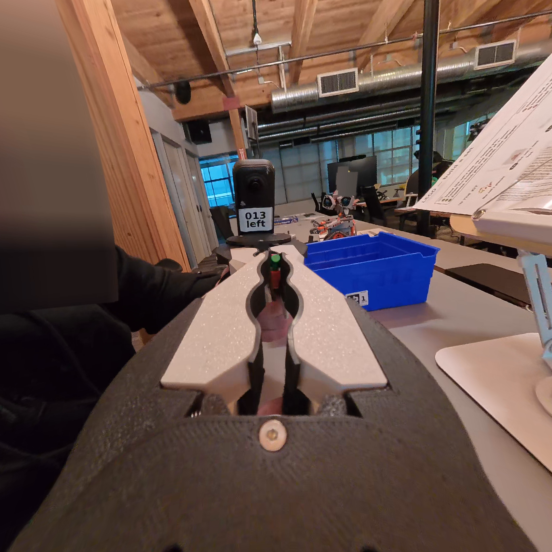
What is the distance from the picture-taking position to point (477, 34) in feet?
13.550

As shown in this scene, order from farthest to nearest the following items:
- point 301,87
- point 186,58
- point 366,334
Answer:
point 301,87 > point 186,58 > point 366,334

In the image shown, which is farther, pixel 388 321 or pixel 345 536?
pixel 388 321

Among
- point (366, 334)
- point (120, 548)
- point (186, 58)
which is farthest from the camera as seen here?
point (186, 58)

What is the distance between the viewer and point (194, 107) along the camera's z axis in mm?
4474

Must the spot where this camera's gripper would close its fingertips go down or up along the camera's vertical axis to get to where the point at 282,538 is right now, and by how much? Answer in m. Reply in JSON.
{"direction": "down", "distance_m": 0.057}

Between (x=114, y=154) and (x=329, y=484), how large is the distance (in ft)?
2.652

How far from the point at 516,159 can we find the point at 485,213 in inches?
3.86

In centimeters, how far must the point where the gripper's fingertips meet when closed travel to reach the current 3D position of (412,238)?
89.0

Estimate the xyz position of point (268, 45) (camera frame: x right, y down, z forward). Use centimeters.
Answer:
(-10.7, -350.7, 352.9)

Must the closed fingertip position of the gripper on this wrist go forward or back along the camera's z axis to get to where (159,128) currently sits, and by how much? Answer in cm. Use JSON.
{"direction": "forward", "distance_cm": 373.5}

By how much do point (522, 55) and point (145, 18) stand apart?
591.6 centimetres

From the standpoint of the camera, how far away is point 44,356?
23.4 centimetres

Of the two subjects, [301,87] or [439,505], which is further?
[301,87]

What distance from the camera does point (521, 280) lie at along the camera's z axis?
0.445 meters

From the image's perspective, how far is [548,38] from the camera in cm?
403.7

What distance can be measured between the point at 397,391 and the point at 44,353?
0.321 m

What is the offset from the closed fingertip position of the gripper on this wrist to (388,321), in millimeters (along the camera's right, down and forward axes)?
(189, 92, 237)

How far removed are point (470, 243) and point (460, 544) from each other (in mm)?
3344

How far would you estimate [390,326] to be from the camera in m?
0.379

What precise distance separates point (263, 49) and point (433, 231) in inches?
146.87

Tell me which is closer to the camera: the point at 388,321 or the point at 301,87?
the point at 388,321

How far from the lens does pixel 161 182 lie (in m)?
0.769

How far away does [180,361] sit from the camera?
0.225 feet

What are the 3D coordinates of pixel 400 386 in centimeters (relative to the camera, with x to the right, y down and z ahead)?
(3.4, 3.0, 6.3)

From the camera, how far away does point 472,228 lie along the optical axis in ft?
0.848

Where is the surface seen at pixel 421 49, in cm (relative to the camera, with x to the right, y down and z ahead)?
(263.0, -411.1, 420.0)
